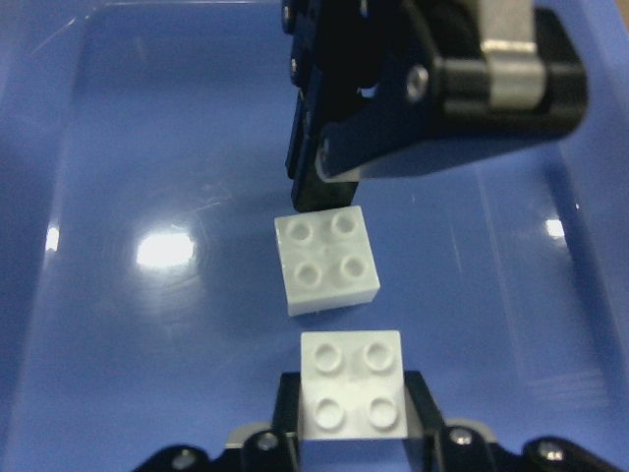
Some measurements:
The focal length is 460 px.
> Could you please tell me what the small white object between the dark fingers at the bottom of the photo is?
A toy building brick
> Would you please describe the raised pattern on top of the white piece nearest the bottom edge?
It has four round studs arranged two by two.
> So how much further back is pixel x=427, y=289 than the held white block at x=353, y=395, then in mm?
37
> The loose white block at x=325, y=259 from the held white block at x=353, y=395, distance in mm?
45
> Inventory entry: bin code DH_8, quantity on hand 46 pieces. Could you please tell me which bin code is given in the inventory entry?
DH_8
> How much more remote from the camera is pixel x=603, y=77 than the loose white block at x=325, y=259 in mm?
29
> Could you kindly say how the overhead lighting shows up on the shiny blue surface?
As bright white glare spots
